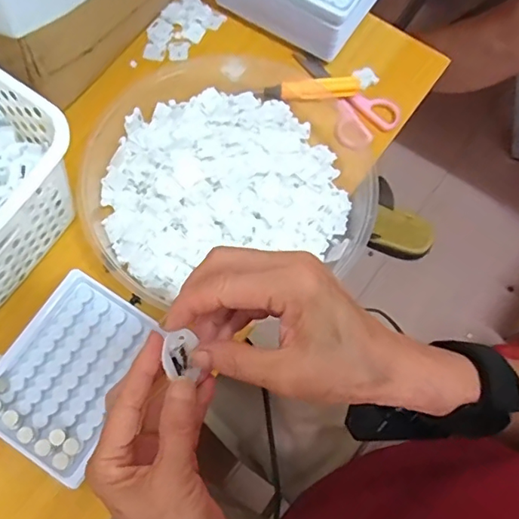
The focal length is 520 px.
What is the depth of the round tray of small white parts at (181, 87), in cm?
45.0
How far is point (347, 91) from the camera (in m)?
0.473
